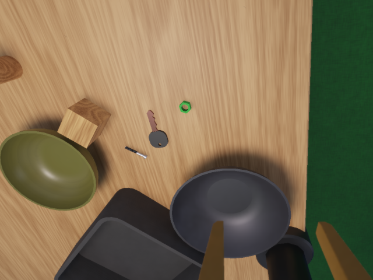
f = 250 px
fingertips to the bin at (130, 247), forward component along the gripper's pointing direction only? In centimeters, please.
About 22.5 centimeters, forward only.
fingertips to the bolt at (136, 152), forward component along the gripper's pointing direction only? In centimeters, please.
About 22.3 centimeters, forward only.
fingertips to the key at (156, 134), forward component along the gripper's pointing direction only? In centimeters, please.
About 22.2 centimeters, forward only.
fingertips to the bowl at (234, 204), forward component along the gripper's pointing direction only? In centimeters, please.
About 21.7 centimeters, forward only.
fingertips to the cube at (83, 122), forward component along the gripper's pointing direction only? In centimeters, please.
About 19.2 centimeters, forward only.
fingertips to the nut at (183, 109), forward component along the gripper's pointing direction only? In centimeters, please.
About 22.1 centimeters, forward only.
